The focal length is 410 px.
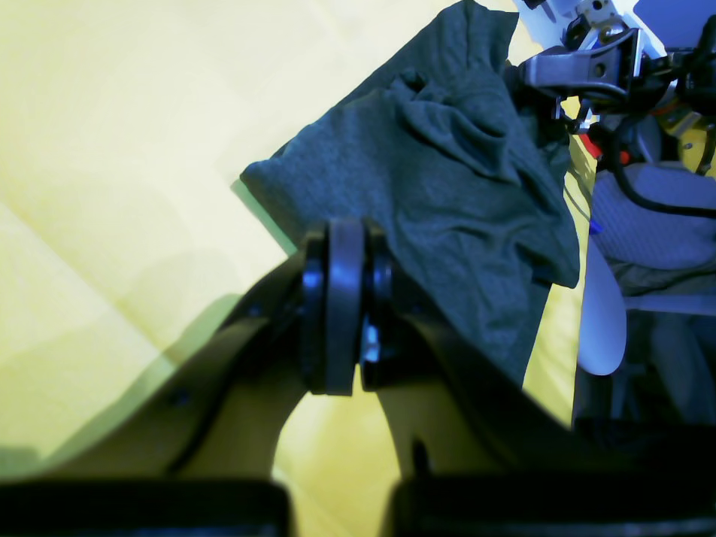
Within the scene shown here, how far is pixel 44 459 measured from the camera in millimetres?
104

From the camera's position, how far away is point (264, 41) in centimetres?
21.7

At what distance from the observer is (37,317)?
0.113m

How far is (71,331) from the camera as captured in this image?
118 mm

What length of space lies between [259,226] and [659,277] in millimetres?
1771

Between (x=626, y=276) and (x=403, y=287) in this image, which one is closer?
(x=403, y=287)

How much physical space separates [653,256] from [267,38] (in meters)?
1.705

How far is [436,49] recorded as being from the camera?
0.343m

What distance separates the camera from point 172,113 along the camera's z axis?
0.166 meters

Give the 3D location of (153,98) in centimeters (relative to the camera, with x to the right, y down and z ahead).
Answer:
(-8.3, -6.9, 16.2)

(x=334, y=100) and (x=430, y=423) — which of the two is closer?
(x=430, y=423)

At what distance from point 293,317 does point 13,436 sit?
3.30 inches

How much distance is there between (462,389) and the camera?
2.49 inches

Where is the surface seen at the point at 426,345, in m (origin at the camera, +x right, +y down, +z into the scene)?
(0.012, 0.014, 0.075)

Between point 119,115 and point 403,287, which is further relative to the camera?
point 119,115

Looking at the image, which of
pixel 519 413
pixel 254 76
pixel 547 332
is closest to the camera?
pixel 519 413

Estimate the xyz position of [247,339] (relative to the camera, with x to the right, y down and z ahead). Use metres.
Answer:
(-0.021, 0.013, 0.076)

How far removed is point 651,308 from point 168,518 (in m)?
1.812

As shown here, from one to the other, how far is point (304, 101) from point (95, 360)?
16.8 centimetres

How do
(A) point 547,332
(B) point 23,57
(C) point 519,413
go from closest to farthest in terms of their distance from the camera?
(C) point 519,413 < (B) point 23,57 < (A) point 547,332

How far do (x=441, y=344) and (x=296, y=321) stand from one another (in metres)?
0.034

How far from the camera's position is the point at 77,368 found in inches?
4.55

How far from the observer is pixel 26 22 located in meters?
0.136
